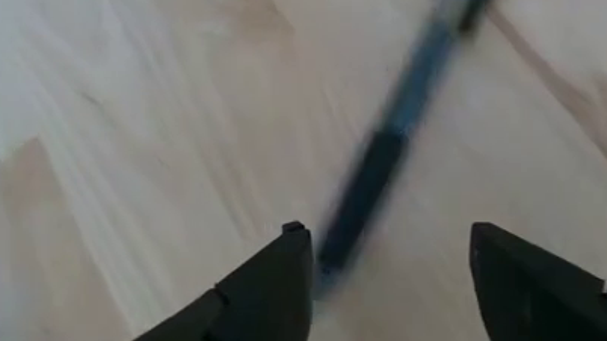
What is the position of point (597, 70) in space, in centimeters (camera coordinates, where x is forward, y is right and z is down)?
(12.0, 7.7, -2.6)

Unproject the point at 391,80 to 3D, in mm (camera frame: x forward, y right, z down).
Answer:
(137, 25, -26)

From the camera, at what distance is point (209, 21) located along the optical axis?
0.520 ft

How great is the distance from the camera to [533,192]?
0.400ft

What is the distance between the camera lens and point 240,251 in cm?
14.5

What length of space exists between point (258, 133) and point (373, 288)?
56mm

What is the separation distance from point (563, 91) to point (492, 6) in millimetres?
30

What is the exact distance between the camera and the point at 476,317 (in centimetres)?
12.3

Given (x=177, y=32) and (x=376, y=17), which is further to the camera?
(x=177, y=32)

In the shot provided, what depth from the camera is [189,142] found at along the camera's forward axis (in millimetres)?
155

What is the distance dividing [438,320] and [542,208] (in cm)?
3.9

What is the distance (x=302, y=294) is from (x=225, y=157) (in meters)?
0.069

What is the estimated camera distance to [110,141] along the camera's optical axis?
0.539ft

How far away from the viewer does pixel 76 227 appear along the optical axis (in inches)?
6.47

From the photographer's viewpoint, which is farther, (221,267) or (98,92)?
(98,92)

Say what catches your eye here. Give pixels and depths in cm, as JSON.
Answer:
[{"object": "blurred pen", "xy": [423, 82], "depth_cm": 13.2}]

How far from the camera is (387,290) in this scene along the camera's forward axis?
0.131 m

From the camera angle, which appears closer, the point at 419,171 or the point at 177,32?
the point at 419,171
